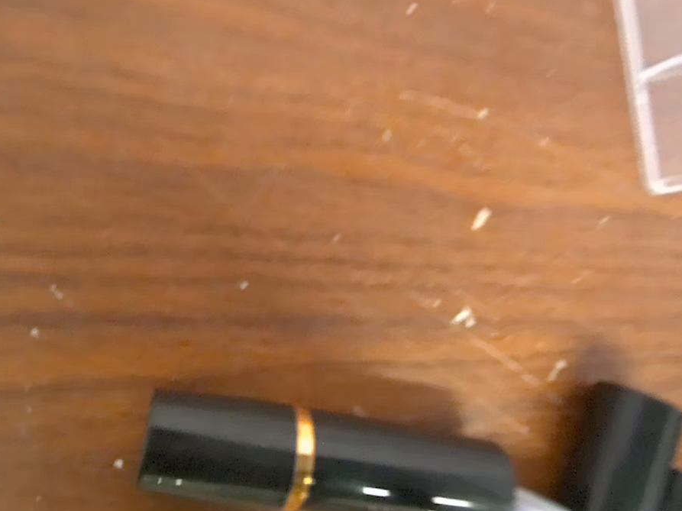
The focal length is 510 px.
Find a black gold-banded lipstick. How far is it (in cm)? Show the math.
Position in the image: (234, 451)
Edges: (146, 437), (513, 493)
Apparent size = sqrt((513 - 146)**2 + (493 - 437)**2) = 371 px
Actual size ~ 8.0 cm
Distance from the camera = focal length * actual size / apparent size = 510 * 8.0 / 371 = 11.0 cm
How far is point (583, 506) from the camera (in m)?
0.122
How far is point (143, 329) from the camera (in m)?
0.114
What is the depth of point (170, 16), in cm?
11.7
